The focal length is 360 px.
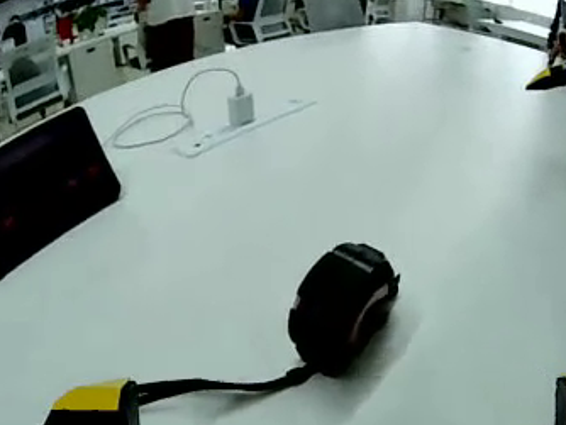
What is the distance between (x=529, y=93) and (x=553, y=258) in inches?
27.39

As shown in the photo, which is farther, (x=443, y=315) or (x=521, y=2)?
(x=521, y=2)

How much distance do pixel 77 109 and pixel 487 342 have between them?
0.563m

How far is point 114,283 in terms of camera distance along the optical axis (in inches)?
13.55

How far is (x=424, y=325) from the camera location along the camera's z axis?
27.6cm

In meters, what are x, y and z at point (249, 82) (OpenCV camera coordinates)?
(-0.090, -0.313, 0.837)

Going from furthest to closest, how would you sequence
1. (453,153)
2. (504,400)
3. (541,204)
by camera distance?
(453,153) → (541,204) → (504,400)

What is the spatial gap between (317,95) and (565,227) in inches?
21.31

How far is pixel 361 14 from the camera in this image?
1.804m

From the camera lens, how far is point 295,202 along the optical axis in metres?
0.429

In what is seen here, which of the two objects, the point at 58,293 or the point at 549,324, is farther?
the point at 58,293

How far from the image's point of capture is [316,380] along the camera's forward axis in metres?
0.250

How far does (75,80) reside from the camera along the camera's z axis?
2746 mm

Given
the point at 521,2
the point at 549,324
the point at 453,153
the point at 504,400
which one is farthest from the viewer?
the point at 521,2

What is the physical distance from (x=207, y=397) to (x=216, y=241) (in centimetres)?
17.5

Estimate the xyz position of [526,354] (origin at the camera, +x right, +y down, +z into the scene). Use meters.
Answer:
(0.195, 0.122, 0.232)

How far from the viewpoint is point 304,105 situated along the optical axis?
0.679 meters

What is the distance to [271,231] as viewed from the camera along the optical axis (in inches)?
15.38

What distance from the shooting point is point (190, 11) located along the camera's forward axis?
9.505ft

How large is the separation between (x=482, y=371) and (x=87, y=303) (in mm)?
368

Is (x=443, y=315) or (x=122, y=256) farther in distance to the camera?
(x=122, y=256)

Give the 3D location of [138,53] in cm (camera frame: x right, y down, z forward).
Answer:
(-147.8, -149.6, 307.3)

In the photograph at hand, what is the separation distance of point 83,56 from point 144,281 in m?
3.285
